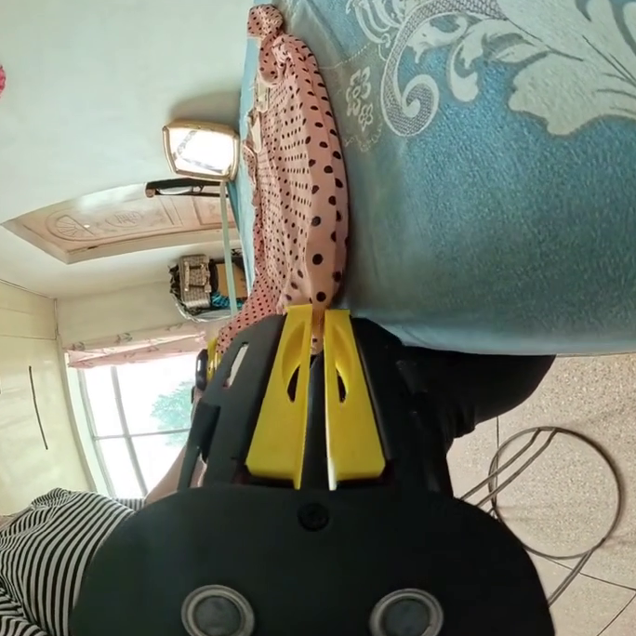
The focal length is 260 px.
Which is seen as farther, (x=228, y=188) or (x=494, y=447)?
(x=228, y=188)

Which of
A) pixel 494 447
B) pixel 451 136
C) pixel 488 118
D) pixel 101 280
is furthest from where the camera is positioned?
pixel 101 280

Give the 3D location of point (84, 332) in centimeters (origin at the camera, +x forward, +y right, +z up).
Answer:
(325.1, -385.3, -24.3)

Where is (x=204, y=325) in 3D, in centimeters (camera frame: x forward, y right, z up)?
(381.5, -177.1, -12.5)

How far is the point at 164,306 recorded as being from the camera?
370.1 cm

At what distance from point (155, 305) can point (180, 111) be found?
3375 millimetres

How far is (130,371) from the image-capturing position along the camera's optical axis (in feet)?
12.156

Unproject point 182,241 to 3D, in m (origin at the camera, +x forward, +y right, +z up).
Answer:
(2.681, -1.556, 0.878)

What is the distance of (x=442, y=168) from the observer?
4.45 inches

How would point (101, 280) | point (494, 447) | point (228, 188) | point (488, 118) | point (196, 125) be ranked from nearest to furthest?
point (488, 118) < point (494, 447) < point (196, 125) < point (228, 188) < point (101, 280)

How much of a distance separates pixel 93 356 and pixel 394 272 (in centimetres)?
496.6

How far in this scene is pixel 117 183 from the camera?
4.515 feet

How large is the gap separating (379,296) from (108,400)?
17.299ft

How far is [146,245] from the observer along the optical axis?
2537 mm

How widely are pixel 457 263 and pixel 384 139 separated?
0.105 meters

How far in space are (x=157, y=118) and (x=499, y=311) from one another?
5.464 feet

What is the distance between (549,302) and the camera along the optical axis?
80 millimetres

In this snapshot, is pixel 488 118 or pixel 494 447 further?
pixel 494 447

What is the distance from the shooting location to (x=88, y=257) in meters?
2.303

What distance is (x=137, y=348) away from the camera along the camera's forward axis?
3553 mm

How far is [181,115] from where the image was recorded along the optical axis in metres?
1.020

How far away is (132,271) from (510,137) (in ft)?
13.438

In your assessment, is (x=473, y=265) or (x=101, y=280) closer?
(x=473, y=265)
